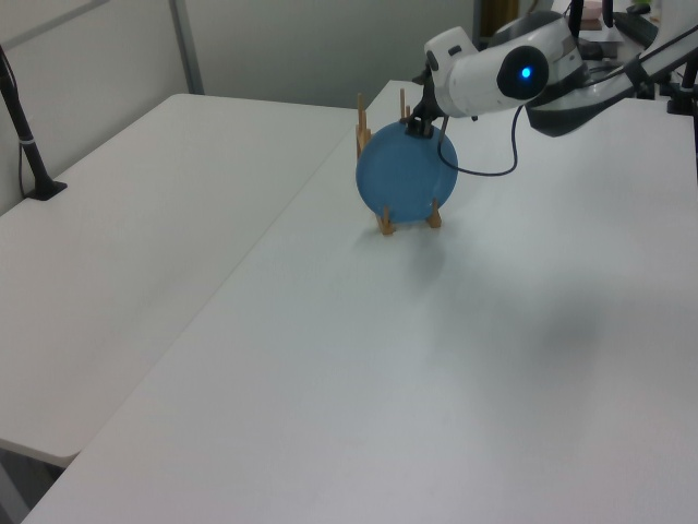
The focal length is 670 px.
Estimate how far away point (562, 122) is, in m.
0.962
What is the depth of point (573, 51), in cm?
93.8
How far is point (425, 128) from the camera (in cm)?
110.9
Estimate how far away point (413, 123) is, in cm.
115.7
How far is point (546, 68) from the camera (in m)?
0.884
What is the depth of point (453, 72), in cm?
98.3
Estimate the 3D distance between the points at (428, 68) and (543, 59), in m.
0.311
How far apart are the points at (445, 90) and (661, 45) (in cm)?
29.4
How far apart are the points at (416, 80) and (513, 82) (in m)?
0.333
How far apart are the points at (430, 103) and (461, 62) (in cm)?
10.5
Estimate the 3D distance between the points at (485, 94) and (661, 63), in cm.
23.5
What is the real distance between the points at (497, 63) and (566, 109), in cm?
14.2
